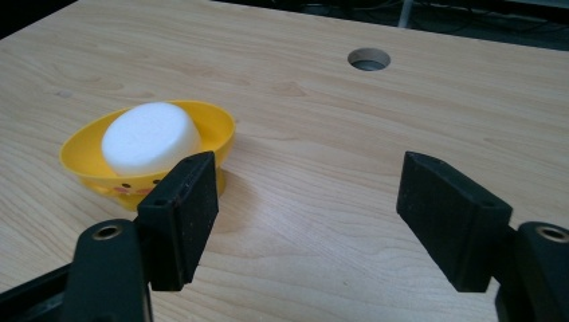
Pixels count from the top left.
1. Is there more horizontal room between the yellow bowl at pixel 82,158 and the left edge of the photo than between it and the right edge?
No
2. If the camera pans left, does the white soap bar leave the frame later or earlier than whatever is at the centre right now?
Later
